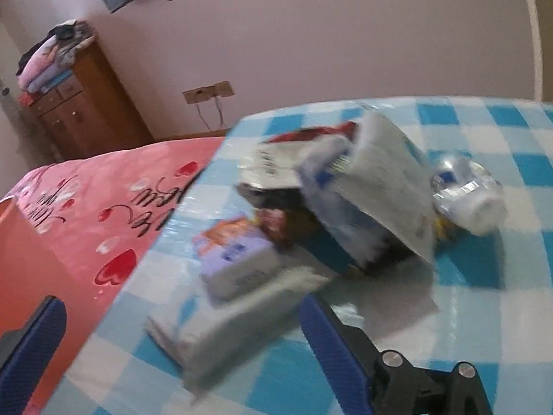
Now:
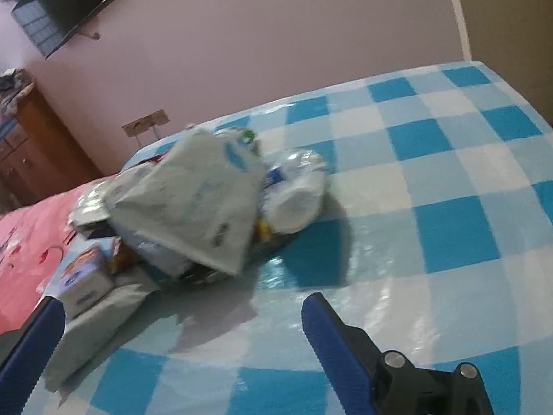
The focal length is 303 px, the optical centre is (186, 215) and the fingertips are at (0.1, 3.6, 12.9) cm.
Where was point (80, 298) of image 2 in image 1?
[242, 277]
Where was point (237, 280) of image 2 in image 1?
[420, 274]
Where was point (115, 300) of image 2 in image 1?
[289, 283]
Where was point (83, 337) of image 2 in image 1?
[245, 324]
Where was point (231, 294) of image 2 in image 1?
[409, 287]
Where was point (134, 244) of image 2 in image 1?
[331, 223]
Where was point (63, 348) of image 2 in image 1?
[219, 336]
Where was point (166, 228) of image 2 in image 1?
[386, 211]
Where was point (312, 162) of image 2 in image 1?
[483, 171]
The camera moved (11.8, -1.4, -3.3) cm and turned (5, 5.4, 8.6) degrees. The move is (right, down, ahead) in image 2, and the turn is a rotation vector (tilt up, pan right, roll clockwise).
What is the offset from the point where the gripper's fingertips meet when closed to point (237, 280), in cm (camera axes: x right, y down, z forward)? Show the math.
Match in image 1: (420, 274)
Lens distortion: too large to triangulate
Depth by eye ≈ 21.8 cm
Right of the camera ≈ 3.8 cm
Down from the camera ≈ 4.8 cm
Offset = (right, down, depth) - fingertips = (3.8, 4.8, 21.8) - (0.1, 3.6, 12.9) = (3.7, 1.2, 8.9) cm
Would closing now pinch that exact spot? no
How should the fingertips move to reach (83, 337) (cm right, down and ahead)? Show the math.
Match in image 1: (245, 324)
Lens distortion: too large to triangulate
Depth by eye ≈ 22.4 cm
Right of the camera ≈ -8.5 cm
Down from the camera ≈ 10.1 cm
Offset = (right, down, depth) - fingertips = (-8.5, 10.1, 22.4) - (0.1, 3.6, 12.9) = (-8.6, 6.5, 9.5) cm
Would closing now pinch that exact spot? no
